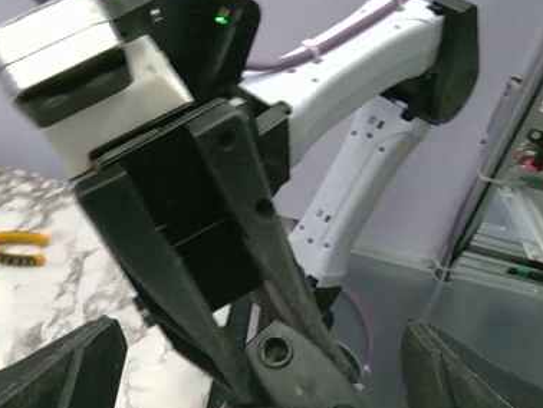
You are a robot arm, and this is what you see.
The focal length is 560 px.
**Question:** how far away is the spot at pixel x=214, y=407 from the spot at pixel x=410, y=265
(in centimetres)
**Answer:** 44.6 cm.

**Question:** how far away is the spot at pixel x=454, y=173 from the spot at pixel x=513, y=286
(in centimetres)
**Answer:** 24.5 cm.

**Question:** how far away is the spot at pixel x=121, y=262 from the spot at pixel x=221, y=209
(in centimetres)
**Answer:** 5.4 cm.

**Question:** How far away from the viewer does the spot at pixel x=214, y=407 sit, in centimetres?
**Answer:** 59.7 cm.

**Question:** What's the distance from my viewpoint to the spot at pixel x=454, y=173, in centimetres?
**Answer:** 84.9 cm.

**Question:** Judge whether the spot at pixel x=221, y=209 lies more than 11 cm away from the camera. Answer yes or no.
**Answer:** Yes.

